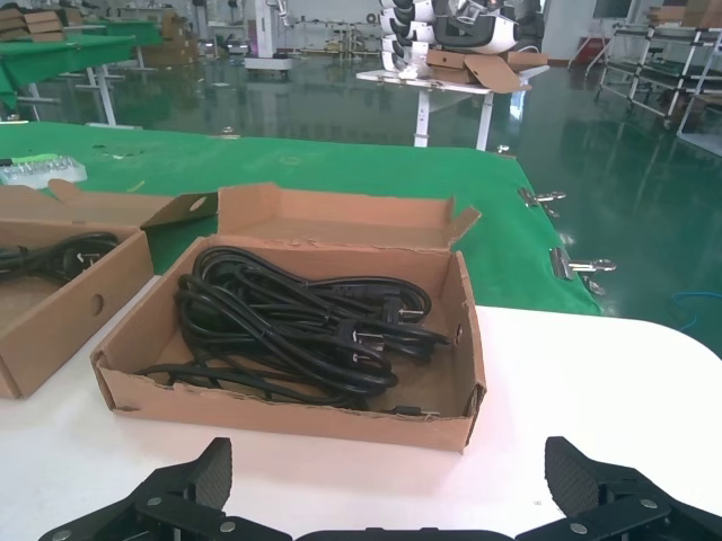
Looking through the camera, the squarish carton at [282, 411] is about 0.27 metres away.
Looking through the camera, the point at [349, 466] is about 0.27 metres away.
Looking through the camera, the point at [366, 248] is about 0.43 metres away.
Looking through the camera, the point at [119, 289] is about 0.40 metres away.
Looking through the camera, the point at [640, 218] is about 2.23 metres away.
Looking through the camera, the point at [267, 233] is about 0.54 metres away.
